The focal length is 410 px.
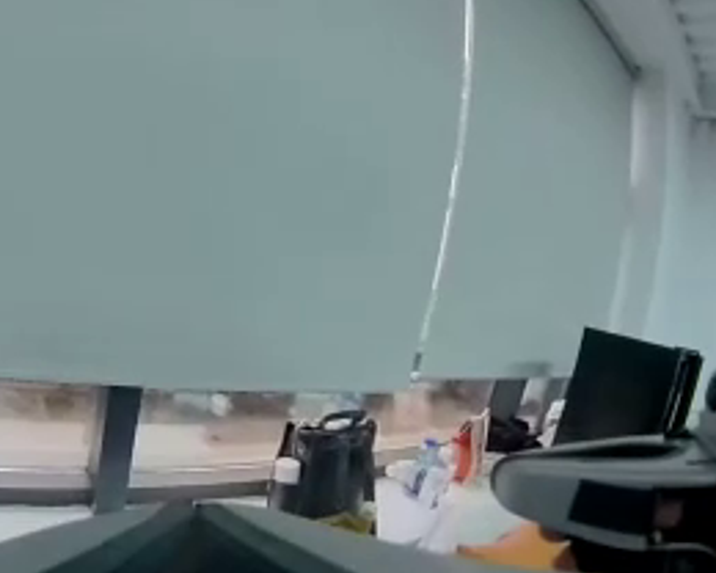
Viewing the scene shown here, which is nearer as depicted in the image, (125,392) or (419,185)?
(125,392)

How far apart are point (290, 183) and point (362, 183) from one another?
210mm

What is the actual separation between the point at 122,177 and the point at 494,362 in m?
1.434

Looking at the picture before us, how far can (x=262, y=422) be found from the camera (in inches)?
51.55

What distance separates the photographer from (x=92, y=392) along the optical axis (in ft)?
2.820

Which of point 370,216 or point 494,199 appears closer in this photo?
point 370,216

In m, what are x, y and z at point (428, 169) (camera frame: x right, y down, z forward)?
(0.202, -0.320, 1.198)

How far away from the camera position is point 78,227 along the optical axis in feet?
1.991

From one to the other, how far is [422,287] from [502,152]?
1.948ft

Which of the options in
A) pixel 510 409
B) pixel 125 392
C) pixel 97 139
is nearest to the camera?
pixel 97 139

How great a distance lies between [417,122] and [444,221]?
0.966ft

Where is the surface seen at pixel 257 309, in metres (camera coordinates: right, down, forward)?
(-0.213, 0.051, 0.889)

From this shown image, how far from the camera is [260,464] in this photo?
1195 millimetres

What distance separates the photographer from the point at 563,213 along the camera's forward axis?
73.57 inches

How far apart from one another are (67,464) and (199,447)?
40.5cm

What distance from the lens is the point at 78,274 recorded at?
2.030 feet

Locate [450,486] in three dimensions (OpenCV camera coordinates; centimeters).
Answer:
(36.8, 71.1, 151.2)

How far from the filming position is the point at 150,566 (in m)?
0.076

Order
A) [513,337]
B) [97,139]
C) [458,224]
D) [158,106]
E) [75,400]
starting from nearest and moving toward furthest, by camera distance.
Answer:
1. [97,139]
2. [158,106]
3. [75,400]
4. [458,224]
5. [513,337]

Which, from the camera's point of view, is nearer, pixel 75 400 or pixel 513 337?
pixel 75 400

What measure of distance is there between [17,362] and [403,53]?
1179 mm

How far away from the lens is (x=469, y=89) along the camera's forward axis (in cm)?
130.9

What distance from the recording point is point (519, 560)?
3.504 ft
